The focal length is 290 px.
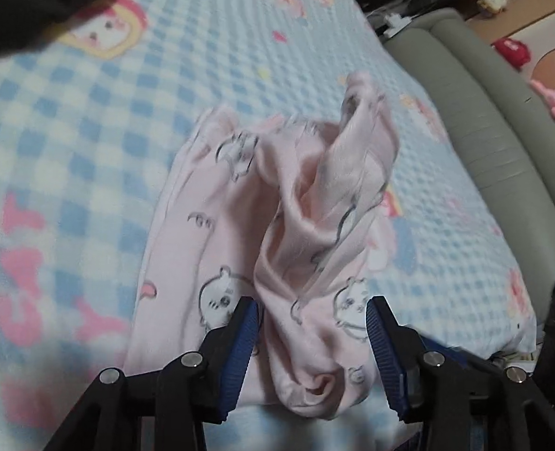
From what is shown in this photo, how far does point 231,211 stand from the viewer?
0.143m

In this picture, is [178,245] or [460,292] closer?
[178,245]

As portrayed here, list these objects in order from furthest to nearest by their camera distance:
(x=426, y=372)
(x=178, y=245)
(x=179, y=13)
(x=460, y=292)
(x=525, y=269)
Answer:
(x=525, y=269), (x=460, y=292), (x=179, y=13), (x=178, y=245), (x=426, y=372)

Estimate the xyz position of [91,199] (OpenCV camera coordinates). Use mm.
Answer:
(-88, -12, 115)

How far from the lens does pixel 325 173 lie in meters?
0.109

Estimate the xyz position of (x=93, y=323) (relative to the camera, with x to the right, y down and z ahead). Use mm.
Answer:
(-75, 38, 95)

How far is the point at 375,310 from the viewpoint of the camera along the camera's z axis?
0.320 feet

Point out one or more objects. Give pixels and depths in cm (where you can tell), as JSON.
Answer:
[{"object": "bed", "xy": [96, 143], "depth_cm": 12.7}, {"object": "blue-and-white checked bedsheet", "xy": [58, 152]}]

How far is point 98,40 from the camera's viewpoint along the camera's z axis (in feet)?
0.490

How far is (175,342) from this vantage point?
0.110 m

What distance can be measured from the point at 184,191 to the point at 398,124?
0.606m

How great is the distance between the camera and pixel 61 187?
10.5cm

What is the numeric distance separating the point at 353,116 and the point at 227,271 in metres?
0.088

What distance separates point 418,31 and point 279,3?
103.5cm

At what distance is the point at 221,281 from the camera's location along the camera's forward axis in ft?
0.416

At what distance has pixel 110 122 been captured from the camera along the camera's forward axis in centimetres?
13.7

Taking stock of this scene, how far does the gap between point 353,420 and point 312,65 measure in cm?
49.0

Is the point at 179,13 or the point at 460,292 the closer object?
the point at 179,13
